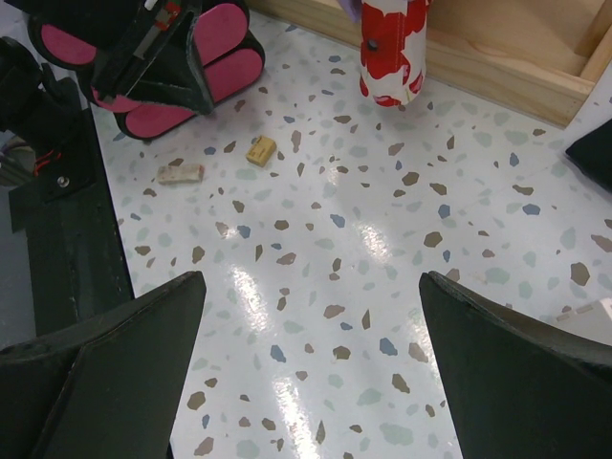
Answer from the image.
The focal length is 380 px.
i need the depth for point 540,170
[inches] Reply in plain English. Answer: Its depth is about 14.7 inches.
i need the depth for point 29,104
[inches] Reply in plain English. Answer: Its depth is about 17.0 inches.
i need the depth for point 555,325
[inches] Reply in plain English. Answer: Its depth is about 12.5 inches.
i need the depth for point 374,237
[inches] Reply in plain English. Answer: Its depth is about 15.0 inches.
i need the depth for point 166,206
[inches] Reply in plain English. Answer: Its depth is about 17.3 inches.
